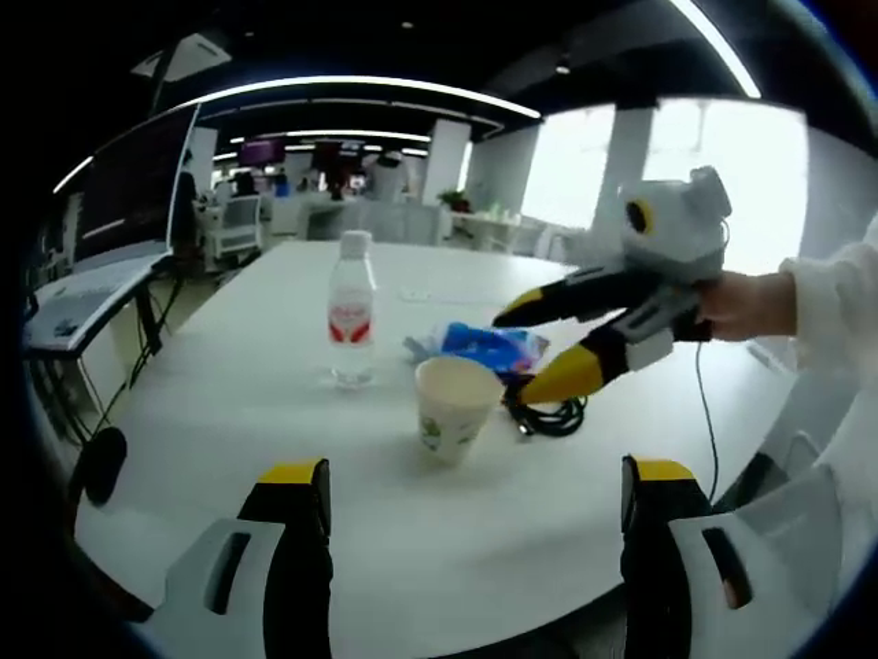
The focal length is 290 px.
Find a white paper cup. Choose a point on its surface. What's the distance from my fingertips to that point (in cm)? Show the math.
Where the fingertips would meet: at (461, 449), depth ≈ 12.4 cm
White paper cup: at (458, 391), depth ≈ 25.5 cm
Ahead = object depth − fingertip depth = 25.5 − 12.4 = 13.1 cm
Right of the fingertips ≈ -0.5 cm
Down from the fingertips ≈ -0.2 cm
Distance = √(ahead² + right² + down²) = √(13.1² + (-0.5)² + (-0.2)²) = 13.1 cm
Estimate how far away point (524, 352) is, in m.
0.417
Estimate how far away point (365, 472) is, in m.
0.227
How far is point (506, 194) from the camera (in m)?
4.641
